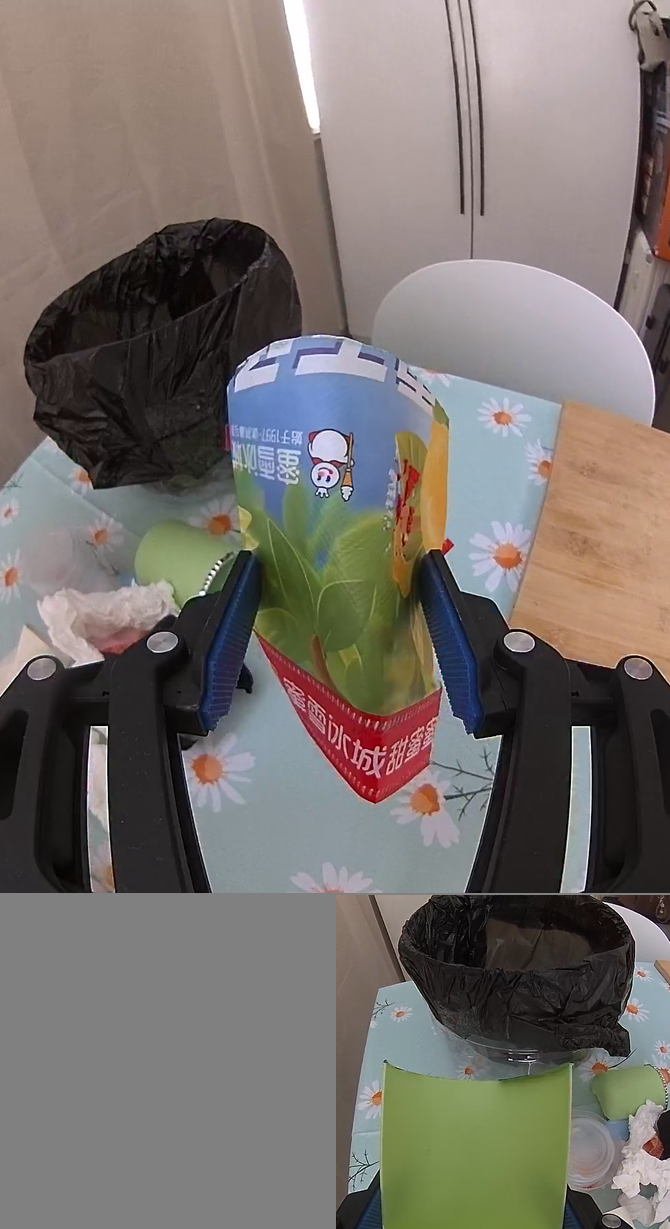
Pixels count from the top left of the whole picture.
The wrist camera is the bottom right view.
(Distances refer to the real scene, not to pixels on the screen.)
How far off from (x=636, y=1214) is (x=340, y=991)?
866mm

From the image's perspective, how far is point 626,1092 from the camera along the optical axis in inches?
11.08

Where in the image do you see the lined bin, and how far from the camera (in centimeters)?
[555,1012], 20.0 centimeters

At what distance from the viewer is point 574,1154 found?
22.0 centimetres

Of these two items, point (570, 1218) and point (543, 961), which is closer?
point (570, 1218)

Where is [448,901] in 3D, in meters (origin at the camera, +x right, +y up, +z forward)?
(-0.061, 0.209, 0.296)

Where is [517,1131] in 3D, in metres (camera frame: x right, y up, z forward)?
(0.006, -0.026, 0.097)

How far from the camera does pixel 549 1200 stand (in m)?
0.09

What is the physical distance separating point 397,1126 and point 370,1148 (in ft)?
0.82

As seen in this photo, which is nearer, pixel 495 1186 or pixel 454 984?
pixel 495 1186

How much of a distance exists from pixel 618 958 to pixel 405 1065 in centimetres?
30.4

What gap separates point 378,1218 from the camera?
3.02 inches

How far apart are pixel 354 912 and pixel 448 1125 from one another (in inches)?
42.49

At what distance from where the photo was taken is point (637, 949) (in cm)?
57.5

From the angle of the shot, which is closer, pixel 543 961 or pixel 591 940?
pixel 591 940

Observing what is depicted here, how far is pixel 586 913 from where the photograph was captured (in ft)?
0.99

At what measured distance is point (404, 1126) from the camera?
94 mm

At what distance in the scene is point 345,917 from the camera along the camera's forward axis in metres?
0.73
